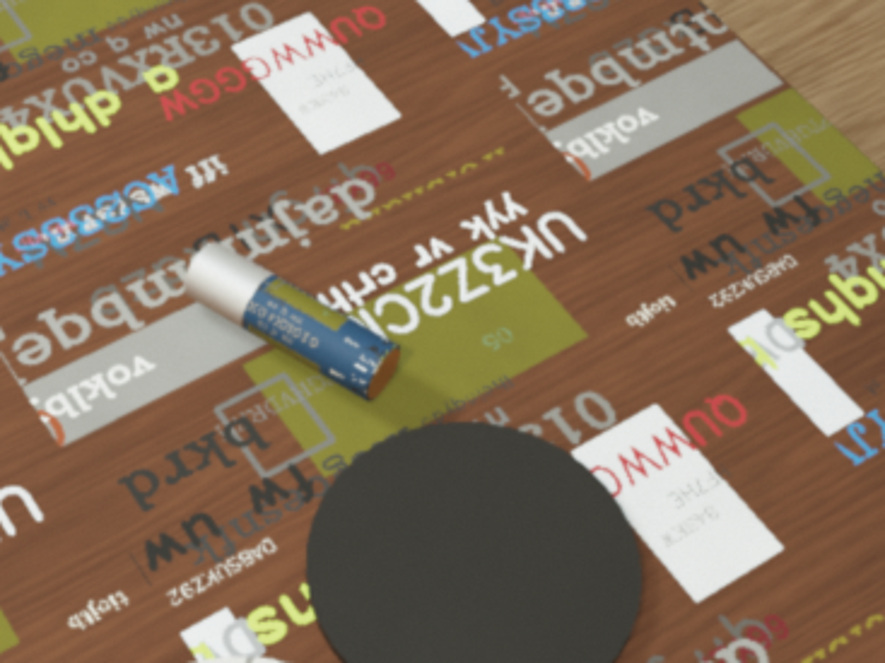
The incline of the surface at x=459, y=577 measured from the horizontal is 0 deg.
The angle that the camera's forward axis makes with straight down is 36 deg.
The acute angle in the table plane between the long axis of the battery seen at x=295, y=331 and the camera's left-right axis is 33 deg.
